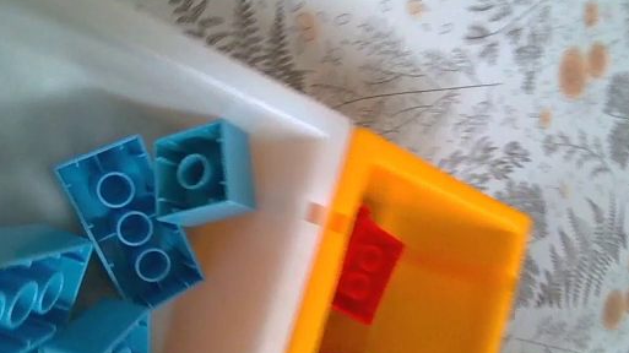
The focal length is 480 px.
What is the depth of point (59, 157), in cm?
18.2
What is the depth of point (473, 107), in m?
0.32
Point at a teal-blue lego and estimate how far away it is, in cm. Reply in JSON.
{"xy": [101, 352], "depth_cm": 15.1}
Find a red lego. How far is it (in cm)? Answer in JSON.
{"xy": [374, 251], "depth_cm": 24.9}
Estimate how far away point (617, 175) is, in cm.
44.5
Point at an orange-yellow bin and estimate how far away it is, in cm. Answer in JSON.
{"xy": [442, 315], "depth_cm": 24.4}
